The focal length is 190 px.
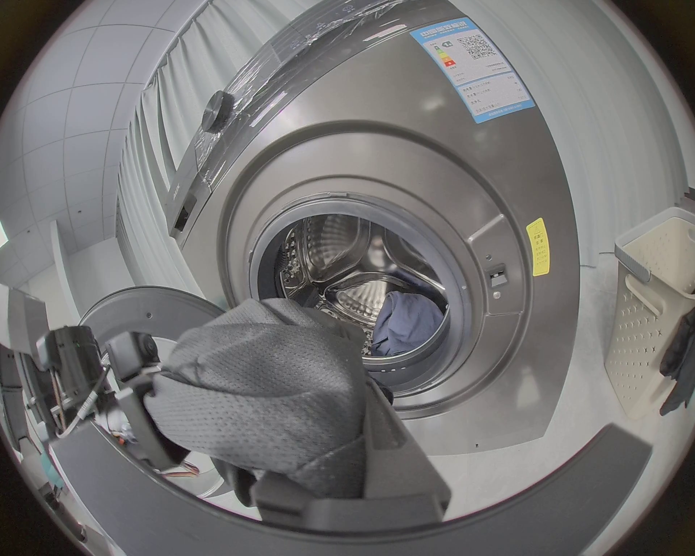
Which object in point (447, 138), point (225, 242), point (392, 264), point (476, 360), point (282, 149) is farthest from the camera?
point (392, 264)

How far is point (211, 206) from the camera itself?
23.6 cm

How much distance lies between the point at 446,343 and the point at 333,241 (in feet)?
1.32

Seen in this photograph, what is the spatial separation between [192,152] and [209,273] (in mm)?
219

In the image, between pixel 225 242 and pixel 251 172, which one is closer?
pixel 251 172

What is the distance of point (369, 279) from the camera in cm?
53.2

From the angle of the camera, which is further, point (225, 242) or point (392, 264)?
point (392, 264)

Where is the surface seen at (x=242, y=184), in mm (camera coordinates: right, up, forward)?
(-137, 122, 210)

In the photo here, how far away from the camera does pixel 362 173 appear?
167mm

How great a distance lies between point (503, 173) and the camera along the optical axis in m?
0.12

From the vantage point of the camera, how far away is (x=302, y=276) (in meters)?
0.60

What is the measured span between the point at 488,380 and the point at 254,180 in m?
0.41

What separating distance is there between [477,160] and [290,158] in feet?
0.60

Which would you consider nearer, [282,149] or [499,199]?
[499,199]

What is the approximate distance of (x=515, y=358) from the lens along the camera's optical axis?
17.4 cm

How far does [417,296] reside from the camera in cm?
45.1

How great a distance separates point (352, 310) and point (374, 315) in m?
0.07

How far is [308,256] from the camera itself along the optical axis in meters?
0.59

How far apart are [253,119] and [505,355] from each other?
410 mm

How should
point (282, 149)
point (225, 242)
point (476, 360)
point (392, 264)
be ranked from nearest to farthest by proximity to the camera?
point (282, 149)
point (476, 360)
point (225, 242)
point (392, 264)

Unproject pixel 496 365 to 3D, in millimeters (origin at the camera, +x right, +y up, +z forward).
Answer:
(193, -115, 192)

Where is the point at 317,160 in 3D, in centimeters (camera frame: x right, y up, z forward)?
(-3.2, 12.1, 17.4)

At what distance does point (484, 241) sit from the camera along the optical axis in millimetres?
151
